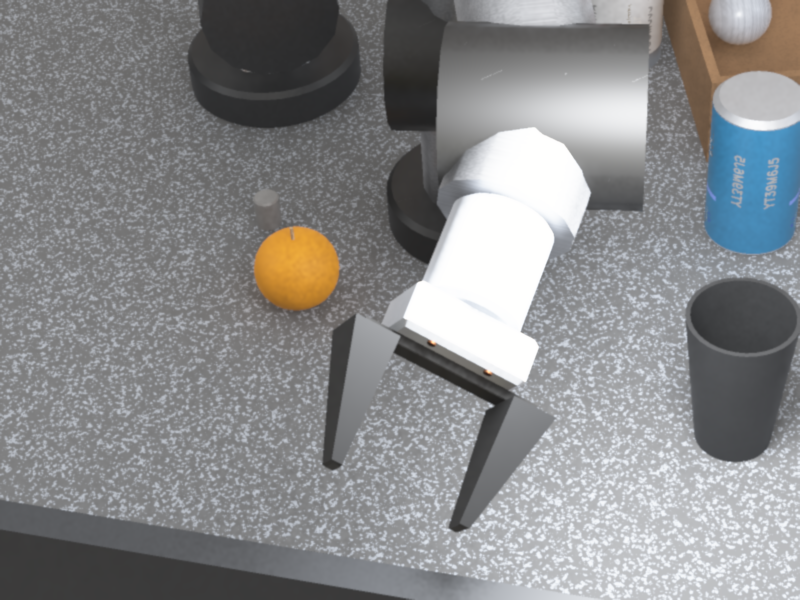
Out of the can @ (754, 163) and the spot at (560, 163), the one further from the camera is the can @ (754, 163).
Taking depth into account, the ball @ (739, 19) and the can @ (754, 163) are twenty-five centimetres apart.
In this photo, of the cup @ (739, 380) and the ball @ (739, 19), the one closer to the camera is the cup.
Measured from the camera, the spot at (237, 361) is one hundred twenty-seven centimetres away.
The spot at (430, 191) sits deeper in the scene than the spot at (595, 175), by thirty-five centimetres.
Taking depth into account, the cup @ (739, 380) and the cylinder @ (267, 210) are forty-one centimetres apart.
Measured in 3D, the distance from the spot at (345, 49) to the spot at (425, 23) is twenty-six centimetres.
